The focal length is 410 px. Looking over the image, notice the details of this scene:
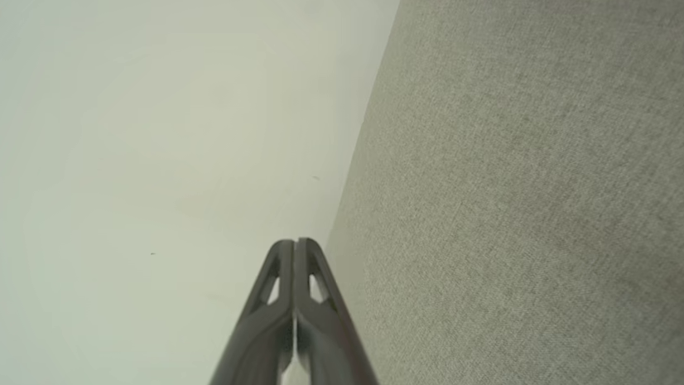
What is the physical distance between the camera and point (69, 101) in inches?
21.81

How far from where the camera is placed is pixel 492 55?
0.851 ft

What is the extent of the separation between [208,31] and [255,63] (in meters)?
0.074

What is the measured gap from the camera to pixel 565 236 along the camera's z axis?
0.178m

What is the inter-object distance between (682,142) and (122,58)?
60.5 cm

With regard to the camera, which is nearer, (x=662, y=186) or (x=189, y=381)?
(x=662, y=186)

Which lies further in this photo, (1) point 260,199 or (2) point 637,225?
(1) point 260,199

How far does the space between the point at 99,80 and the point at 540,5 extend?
0.552 meters

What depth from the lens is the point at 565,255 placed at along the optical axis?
0.576ft

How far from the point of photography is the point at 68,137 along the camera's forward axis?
568 millimetres

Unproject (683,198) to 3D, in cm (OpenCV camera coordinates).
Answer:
(11.3, 0.2, 14.0)

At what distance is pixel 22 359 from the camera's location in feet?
2.181

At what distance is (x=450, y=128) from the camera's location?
286 mm

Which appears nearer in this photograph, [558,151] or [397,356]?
[558,151]

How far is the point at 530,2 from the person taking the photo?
235 mm

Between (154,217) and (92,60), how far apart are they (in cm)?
23.9

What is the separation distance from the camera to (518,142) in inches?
8.53

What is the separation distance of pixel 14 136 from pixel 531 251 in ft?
2.224

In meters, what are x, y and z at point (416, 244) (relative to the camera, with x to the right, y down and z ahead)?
(0.053, 0.038, 0.293)

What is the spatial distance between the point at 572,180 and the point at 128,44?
569 millimetres

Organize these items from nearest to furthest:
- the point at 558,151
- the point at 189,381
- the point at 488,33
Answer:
the point at 558,151 → the point at 488,33 → the point at 189,381

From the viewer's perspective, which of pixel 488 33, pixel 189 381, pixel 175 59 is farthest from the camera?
pixel 189 381

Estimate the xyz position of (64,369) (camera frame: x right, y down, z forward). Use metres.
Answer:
(-0.527, 0.333, 0.684)
